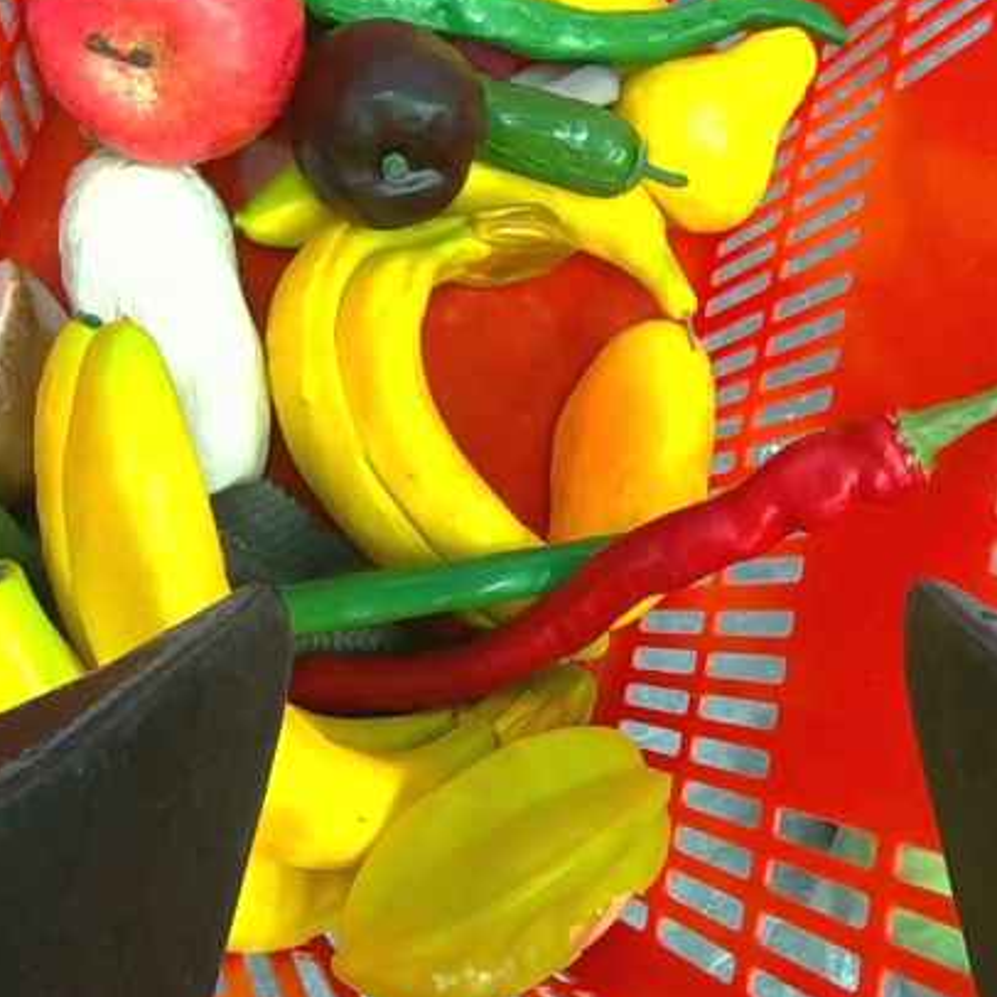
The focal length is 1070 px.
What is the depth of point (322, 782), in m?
0.263
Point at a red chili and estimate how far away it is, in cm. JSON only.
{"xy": [853, 462], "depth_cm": 28.6}
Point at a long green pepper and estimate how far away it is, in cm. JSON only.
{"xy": [448, 1], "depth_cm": 37.2}
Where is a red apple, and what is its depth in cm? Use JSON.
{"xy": [165, 20], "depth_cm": 29.2}
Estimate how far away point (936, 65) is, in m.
0.362
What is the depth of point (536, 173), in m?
0.377
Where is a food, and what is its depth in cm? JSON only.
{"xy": [151, 271], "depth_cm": 32.4}
